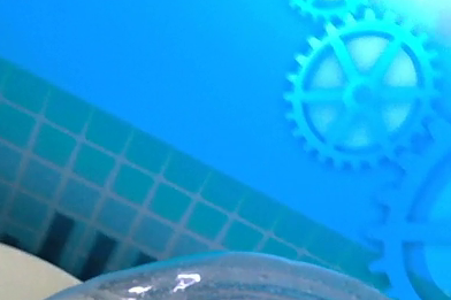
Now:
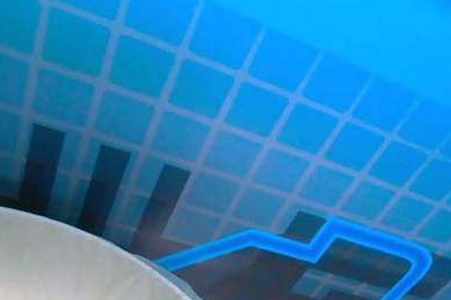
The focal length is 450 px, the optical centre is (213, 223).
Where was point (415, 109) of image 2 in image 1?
[317, 233]
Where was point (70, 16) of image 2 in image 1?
[94, 149]
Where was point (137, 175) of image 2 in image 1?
[121, 258]
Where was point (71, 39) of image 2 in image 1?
[92, 162]
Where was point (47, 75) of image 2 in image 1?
[73, 182]
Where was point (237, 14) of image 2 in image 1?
[196, 159]
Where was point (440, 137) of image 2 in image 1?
[338, 256]
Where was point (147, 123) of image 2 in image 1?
[132, 221]
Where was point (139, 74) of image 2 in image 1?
[131, 188]
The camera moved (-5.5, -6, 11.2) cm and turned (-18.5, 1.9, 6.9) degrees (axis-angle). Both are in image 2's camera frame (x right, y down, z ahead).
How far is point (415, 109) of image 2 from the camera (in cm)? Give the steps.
In image 1: (317, 233)
Lens distortion: small
Without the rotation = (317, 233) rotated by (18.5, -1.9, -6.9) degrees = (298, 72)
Parallax in x = 298 - 415 = -117 px
Pixels from centre = 298 - 213 = 85 px
Depth = (focal length × move right - pixels from centre × move ahead) / parallax = (450 × (-5.5) - 85 × 11.2) / (-117) = (-2475 - 952) / (-117) = -3427 / (-117) = 29.3 cm
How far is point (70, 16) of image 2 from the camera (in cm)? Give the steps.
In image 1: (94, 149)
Lens distortion: small
Without the rotation = (94, 149) rotated by (18.5, -1.9, -6.9) degrees = (45, 3)
Parallax in x = 45 - 70 = -25 px
Pixels from centre = 45 - 213 = -168 px
Depth = (focal length × move right - pixels from centre × move ahead) / parallax = (450 × (-5.5) - (-168) × 11.2) / (-25) = (-2475 - (-1881.6)) / (-25) = -593.4 / (-25) = 23.7 cm
